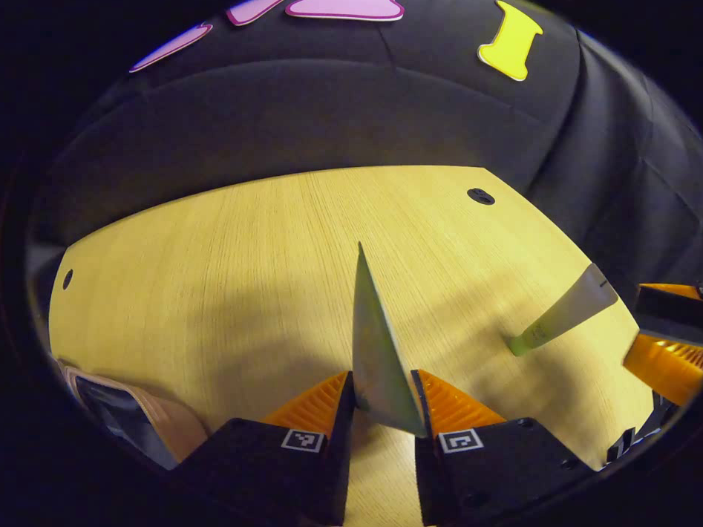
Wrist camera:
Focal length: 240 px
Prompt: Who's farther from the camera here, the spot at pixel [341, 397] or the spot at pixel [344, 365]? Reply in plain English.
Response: The spot at pixel [344, 365] is the more distant one.

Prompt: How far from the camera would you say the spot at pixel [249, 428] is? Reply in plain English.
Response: Close to 6.8 cm.

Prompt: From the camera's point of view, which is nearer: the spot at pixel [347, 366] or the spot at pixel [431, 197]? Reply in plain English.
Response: The nearer one is the spot at pixel [347, 366].

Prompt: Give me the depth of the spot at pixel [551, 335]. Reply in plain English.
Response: 13.5 cm or so.

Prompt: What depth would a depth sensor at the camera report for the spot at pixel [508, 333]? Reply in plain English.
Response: Depth: 19.1 cm.

